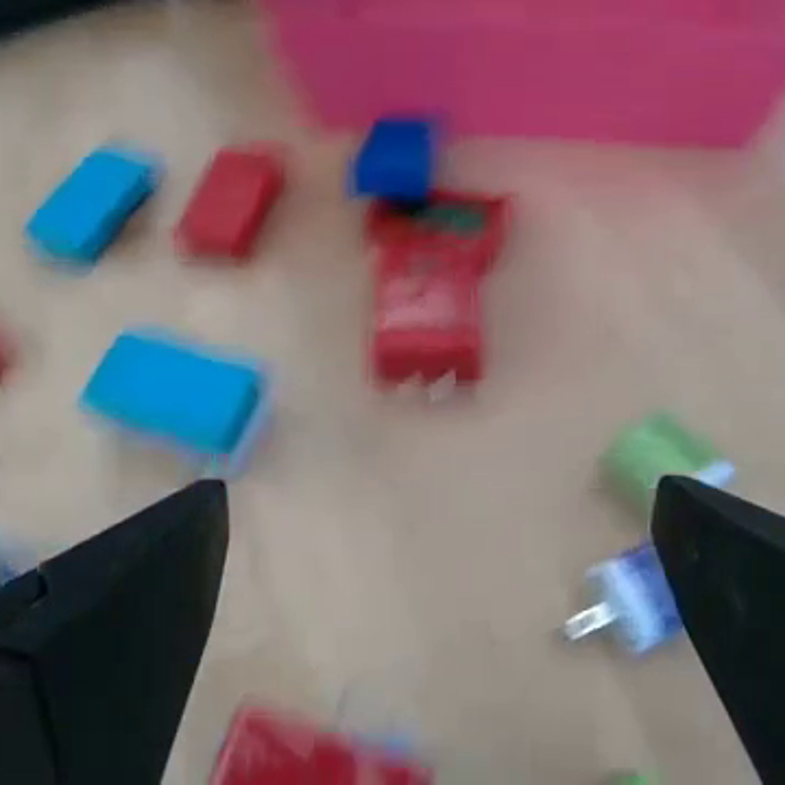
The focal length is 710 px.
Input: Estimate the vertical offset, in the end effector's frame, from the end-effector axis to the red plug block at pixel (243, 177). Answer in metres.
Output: 0.034 m up
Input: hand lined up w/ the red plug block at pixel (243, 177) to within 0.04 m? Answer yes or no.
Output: no
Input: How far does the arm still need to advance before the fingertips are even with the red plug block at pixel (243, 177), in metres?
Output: 0.256 m
